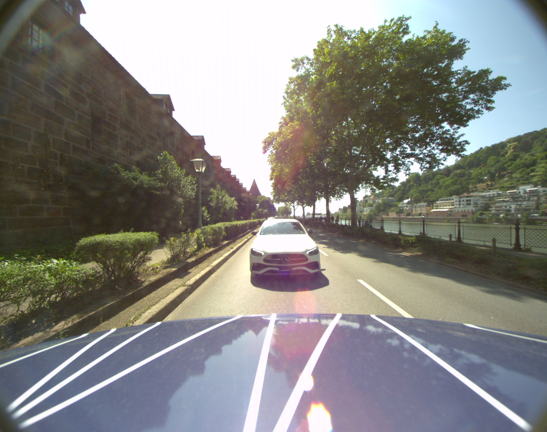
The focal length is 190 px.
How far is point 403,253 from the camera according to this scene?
856cm

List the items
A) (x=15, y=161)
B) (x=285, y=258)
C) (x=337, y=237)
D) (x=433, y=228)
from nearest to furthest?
(x=285, y=258) < (x=15, y=161) < (x=433, y=228) < (x=337, y=237)

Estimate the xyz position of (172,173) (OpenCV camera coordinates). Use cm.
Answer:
(-608, -263, 1141)

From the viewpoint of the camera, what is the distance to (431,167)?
17.4m

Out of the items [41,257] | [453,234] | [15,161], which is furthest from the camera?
[453,234]

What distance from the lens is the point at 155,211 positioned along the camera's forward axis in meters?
9.84

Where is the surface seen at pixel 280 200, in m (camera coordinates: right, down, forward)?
(2.23, -7.29, 77.51)

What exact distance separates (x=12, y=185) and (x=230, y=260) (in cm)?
684

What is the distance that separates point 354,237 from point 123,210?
1402 centimetres

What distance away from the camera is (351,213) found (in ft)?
65.3

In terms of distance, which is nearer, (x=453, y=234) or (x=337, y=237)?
(x=453, y=234)

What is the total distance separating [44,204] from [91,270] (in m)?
5.92

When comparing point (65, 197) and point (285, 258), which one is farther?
point (65, 197)

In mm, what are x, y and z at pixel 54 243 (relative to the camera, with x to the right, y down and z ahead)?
(-7009, 810, 6110)

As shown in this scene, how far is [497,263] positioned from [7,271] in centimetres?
1238

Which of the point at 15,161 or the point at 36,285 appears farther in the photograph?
the point at 15,161

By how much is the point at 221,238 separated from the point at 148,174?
715cm

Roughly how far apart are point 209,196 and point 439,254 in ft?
65.4

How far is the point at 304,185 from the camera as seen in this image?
145 ft

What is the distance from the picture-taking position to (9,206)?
5.61 meters

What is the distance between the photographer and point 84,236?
7.87m

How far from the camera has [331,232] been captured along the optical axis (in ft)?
65.5

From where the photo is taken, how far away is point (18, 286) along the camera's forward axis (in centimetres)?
203
